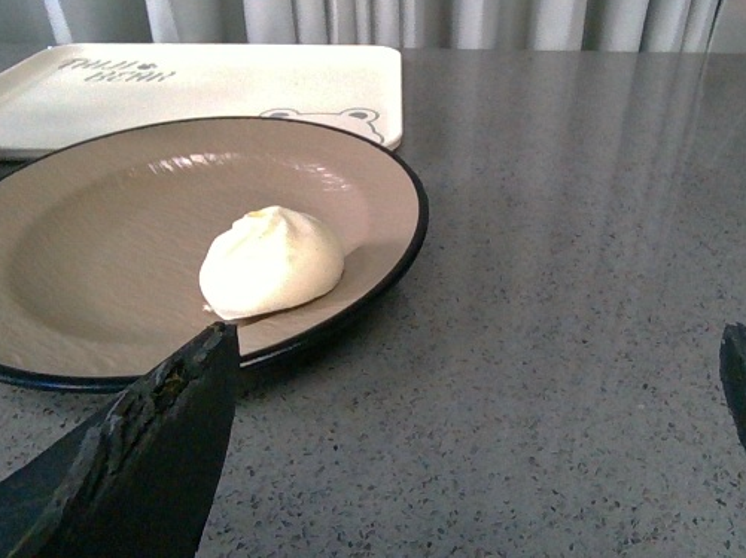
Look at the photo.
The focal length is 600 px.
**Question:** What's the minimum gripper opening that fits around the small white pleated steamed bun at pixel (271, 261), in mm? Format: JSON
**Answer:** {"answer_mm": 60}

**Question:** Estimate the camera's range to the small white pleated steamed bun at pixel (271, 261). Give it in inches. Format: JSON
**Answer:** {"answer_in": 9.1}

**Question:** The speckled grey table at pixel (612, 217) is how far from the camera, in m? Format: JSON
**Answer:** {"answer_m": 0.385}

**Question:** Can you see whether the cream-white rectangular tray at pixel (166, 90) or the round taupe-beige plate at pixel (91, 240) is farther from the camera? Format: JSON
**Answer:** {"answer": "cream-white rectangular tray"}

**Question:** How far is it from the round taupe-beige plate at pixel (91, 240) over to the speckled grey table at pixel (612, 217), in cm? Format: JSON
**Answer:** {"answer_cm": 30.6}

